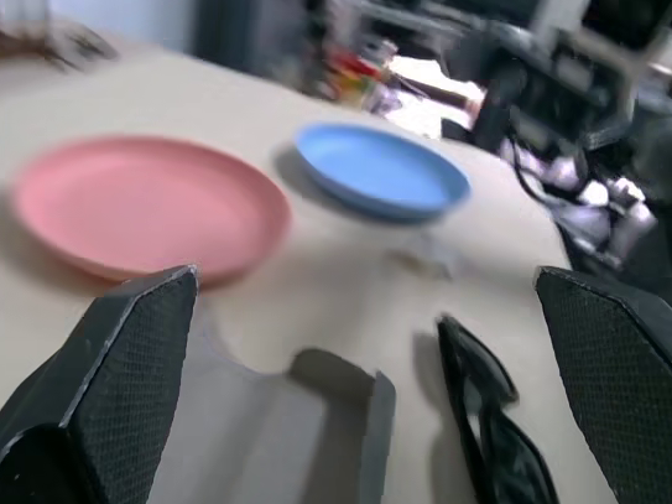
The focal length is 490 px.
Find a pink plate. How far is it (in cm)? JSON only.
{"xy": [193, 187], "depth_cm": 40.9}
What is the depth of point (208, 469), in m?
0.21
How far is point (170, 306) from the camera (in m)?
0.09
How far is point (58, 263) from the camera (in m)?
0.30
